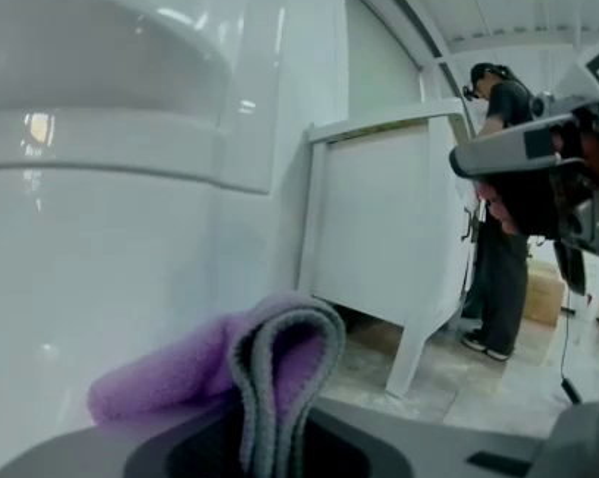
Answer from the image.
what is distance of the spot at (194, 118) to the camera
About 55.1 centimeters.

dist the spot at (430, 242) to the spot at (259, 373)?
About 57.2 centimeters.

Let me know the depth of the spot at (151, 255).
About 48.8 centimeters.

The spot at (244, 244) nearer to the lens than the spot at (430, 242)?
No.

